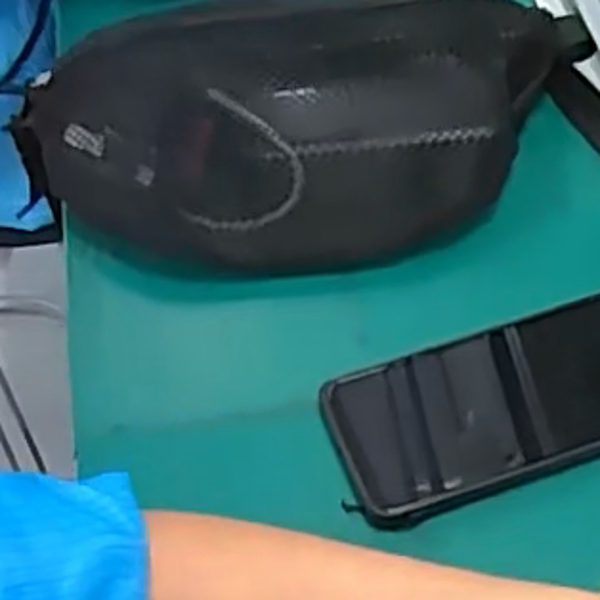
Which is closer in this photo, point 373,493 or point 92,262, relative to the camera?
point 373,493

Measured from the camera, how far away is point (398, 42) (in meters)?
0.549

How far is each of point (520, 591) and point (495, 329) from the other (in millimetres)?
159

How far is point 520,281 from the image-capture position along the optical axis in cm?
53.2

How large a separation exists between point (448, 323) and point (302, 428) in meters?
0.086

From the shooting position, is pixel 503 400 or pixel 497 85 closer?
pixel 503 400

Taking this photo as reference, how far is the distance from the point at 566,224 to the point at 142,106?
0.225m

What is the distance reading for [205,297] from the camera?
0.556 metres

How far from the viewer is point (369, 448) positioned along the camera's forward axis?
0.487 m

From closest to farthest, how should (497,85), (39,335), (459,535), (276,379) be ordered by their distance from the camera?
(459,535)
(276,379)
(497,85)
(39,335)

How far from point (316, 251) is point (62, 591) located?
0.250m

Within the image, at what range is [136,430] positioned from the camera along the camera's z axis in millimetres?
514

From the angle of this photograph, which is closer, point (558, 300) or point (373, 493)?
point (373, 493)

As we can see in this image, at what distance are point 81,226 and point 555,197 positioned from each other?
9.85 inches

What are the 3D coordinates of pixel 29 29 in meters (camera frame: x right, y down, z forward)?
(-0.180, -0.180, 0.735)

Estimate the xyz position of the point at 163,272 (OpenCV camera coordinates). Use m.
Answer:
(-0.070, -0.014, 0.561)

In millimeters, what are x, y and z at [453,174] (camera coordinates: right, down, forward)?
(77, -63, 546)

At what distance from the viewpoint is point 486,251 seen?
1.811ft

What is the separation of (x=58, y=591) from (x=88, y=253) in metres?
0.253

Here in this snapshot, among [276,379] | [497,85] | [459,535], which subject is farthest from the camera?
[497,85]

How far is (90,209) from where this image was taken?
0.562 metres

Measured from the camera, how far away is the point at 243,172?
1.777 feet

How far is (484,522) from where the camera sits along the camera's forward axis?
0.470 metres
